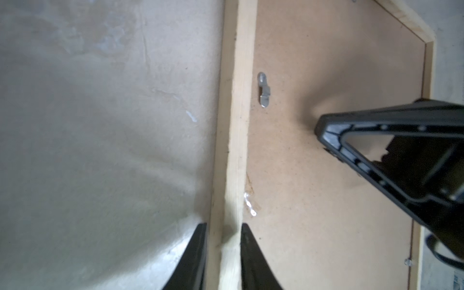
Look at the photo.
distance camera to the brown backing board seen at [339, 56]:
15.7 centimetres
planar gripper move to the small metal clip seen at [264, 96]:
right 3.3 centimetres; up 6.1 centimetres
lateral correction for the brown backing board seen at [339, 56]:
right 11.6 centimetres
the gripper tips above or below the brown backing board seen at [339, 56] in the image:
below
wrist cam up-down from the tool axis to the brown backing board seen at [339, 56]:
up 8.5 centimetres
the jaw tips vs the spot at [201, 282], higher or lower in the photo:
higher
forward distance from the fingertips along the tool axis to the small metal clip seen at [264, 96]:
6.0 centimetres
